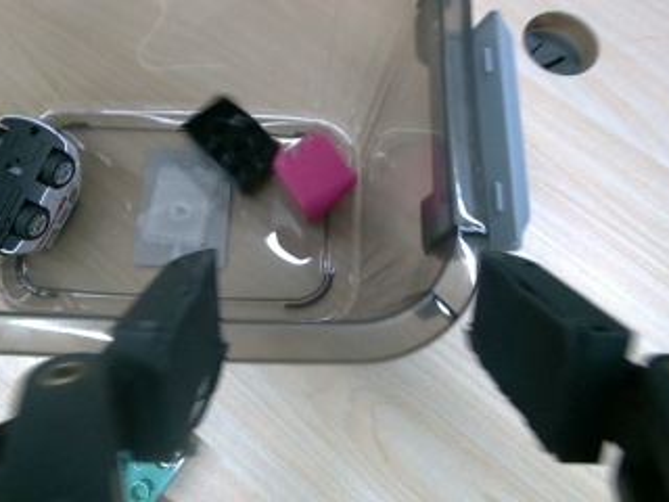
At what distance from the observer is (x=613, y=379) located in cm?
7.0

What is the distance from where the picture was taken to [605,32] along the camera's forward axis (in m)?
0.31

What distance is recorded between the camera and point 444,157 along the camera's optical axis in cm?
13.4

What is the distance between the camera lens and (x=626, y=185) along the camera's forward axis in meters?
0.28

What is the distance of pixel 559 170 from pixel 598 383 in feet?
0.78

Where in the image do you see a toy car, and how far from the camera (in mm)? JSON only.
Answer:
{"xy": [13, 199], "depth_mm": 206}

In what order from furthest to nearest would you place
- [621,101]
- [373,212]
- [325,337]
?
[621,101] > [373,212] > [325,337]

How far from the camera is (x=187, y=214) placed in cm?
25.0

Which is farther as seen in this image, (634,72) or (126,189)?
(634,72)

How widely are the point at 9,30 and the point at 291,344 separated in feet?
1.00

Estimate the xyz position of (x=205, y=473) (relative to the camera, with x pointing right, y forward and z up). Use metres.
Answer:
(-0.063, 0.219, -0.110)

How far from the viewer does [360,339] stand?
0.376 ft

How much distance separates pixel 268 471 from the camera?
0.22 m

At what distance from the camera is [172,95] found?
0.27 metres

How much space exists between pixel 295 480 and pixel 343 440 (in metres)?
0.03

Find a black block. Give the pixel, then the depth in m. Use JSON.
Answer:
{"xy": [233, 143], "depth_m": 0.239}

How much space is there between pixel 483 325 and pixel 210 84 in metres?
0.24

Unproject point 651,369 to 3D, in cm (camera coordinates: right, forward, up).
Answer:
(4.5, 6.8, -1.7)
